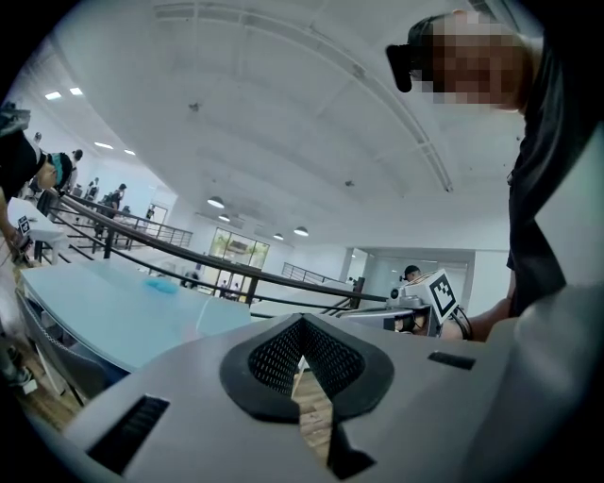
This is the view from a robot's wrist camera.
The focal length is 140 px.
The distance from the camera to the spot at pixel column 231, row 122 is 237.5 centimeters.
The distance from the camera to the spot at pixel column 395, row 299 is 20.8 centimeters.
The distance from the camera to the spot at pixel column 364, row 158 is 259.7 centimeters.
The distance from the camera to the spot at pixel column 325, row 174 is 350.2 centimeters.
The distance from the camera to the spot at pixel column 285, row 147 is 293.7 centimeters.
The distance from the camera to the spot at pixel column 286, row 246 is 663.5 centimeters.
